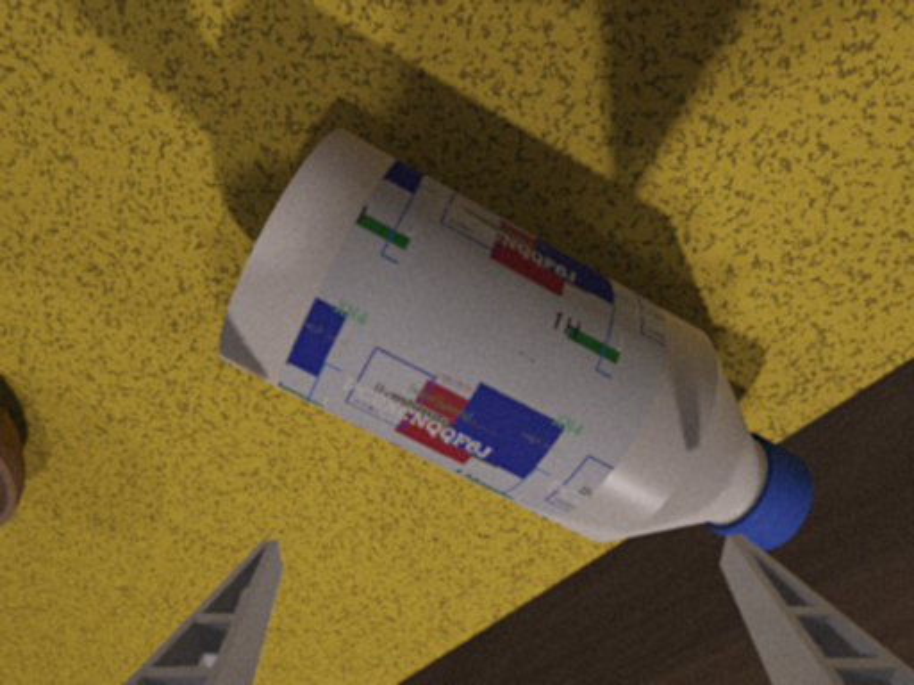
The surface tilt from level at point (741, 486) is 44 degrees.
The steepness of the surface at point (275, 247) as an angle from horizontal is 31 degrees.
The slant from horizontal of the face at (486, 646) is 90 degrees.
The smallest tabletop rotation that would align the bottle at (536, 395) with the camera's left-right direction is 28 degrees.
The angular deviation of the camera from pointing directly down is 33 degrees.
